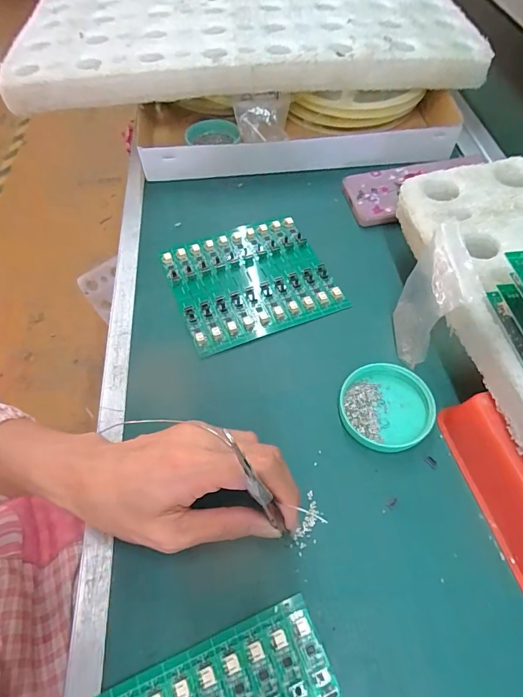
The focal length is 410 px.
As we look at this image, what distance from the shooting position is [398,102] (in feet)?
1.608

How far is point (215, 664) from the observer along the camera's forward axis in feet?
0.693

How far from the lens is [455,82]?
475 mm

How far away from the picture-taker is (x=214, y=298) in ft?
1.188

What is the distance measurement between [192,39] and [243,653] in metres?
0.608

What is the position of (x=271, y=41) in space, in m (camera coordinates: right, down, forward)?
(0.012, -0.342, 0.477)

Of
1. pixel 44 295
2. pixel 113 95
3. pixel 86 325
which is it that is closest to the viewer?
pixel 113 95

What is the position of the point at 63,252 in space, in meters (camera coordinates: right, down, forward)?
(-0.759, -0.362, 1.599)

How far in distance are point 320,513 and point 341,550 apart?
1.00 inches

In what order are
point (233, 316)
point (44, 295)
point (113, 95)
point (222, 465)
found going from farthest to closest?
point (44, 295)
point (113, 95)
point (233, 316)
point (222, 465)

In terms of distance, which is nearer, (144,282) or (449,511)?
(449,511)

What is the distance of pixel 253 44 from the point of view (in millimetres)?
479

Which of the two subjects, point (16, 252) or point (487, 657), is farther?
point (16, 252)

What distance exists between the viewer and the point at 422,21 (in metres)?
0.503

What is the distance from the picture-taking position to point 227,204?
1.460 feet

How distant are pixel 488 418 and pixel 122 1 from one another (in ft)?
2.293

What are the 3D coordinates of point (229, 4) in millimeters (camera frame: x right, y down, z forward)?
(-41, -442, 552)

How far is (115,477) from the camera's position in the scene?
0.710ft

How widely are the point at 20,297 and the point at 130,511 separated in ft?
5.074

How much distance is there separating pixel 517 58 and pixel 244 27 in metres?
0.406

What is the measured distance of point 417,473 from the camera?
0.269 meters

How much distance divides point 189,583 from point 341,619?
0.092 meters

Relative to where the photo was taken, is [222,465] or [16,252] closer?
[222,465]
